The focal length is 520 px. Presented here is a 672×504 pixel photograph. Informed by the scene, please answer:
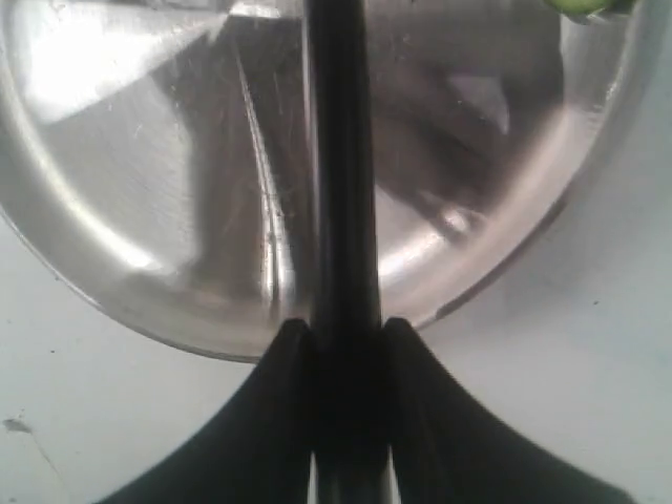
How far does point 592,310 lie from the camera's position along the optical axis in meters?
0.183

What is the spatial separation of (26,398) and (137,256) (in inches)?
4.83

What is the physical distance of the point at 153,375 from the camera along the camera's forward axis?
0.247m

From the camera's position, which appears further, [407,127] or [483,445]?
[407,127]

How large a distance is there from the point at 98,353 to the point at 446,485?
0.779 feet

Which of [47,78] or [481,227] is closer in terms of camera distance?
[481,227]

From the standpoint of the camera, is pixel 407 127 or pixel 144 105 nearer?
pixel 407 127

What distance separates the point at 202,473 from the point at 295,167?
139 millimetres

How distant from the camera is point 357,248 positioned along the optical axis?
10.9 centimetres

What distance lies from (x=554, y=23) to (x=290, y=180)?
0.328ft

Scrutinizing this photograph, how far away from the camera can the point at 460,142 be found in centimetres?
17.6

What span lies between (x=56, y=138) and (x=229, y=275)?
0.096m

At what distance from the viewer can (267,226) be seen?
0.203m

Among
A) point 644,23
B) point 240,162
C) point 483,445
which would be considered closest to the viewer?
point 483,445

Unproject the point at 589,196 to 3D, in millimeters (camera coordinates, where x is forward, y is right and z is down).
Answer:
(175, 74, -13)

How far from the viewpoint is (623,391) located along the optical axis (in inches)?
7.32

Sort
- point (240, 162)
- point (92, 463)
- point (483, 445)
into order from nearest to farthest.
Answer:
1. point (483, 445)
2. point (240, 162)
3. point (92, 463)

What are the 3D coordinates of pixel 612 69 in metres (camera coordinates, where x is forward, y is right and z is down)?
(0.162, 0.075, -0.050)

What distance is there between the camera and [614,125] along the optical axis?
168mm

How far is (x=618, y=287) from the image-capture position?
0.586ft

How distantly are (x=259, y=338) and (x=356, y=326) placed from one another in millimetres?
112

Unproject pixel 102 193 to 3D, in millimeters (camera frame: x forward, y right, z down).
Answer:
(222, -110, -18)

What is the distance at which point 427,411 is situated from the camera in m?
0.078
